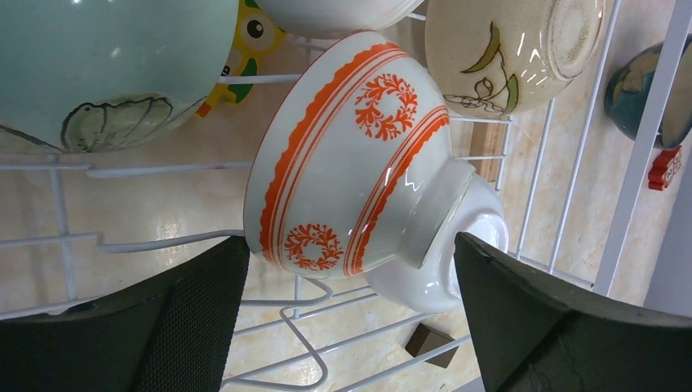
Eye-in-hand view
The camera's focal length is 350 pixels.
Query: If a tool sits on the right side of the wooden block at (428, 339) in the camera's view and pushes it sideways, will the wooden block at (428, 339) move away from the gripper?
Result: no
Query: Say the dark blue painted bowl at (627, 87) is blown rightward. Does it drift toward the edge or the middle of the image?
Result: the edge
